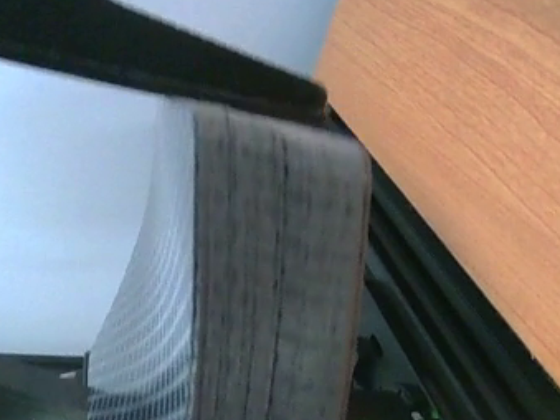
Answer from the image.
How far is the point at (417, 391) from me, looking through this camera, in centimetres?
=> Maybe 29.4 centimetres.
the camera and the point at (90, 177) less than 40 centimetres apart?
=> No.
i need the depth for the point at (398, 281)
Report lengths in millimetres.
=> 338 millimetres.
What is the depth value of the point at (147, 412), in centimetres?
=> Somewhere near 7.3 centimetres.
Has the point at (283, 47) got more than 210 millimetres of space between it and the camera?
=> Yes.
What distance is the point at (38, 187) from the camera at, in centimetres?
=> Estimated at 50.6 centimetres.
